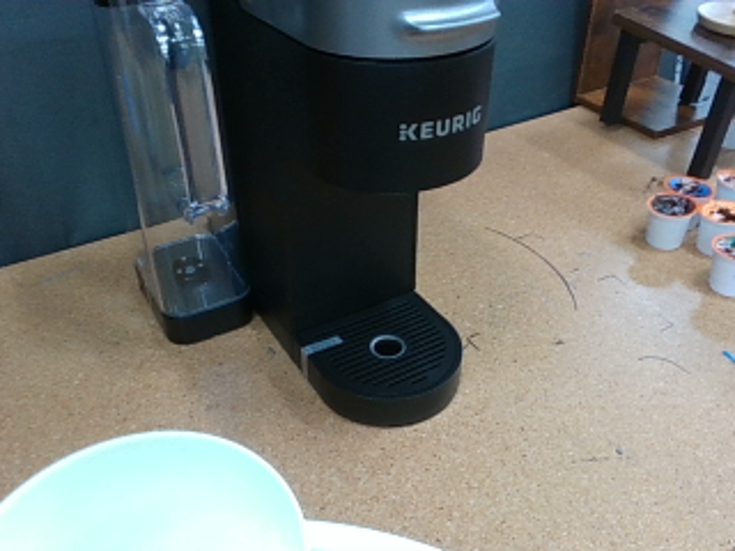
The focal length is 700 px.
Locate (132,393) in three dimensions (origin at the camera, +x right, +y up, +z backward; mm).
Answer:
(-192, -92, -549)

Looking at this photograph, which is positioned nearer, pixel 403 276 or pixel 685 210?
pixel 403 276

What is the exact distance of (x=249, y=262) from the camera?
595 millimetres

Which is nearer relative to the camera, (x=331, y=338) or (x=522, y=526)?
(x=522, y=526)

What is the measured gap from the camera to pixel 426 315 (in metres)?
0.582

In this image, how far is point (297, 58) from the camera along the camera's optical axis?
0.396 m

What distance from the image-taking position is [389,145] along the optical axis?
0.392 m

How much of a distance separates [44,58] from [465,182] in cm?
46.2

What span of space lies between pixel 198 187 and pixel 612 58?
76.6cm

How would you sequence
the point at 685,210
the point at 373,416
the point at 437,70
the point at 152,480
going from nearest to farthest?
the point at 152,480, the point at 437,70, the point at 373,416, the point at 685,210

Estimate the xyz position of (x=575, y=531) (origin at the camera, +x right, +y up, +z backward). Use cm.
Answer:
(12.5, -16.3, -45.0)

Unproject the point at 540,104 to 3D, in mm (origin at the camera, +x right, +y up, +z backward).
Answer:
(236, 248, -1028)

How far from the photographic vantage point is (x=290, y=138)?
44.3 cm

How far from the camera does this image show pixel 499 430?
0.519 metres

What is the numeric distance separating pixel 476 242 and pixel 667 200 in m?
0.196

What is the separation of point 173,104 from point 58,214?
1.075ft

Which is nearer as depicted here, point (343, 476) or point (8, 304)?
point (343, 476)

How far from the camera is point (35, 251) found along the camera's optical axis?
2.349 ft

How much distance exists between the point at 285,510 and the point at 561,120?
92.4 centimetres

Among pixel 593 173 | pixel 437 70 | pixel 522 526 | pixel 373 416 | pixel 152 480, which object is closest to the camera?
pixel 152 480

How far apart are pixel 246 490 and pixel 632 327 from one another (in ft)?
1.692

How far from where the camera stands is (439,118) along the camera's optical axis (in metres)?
0.389

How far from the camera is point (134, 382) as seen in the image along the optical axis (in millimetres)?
560
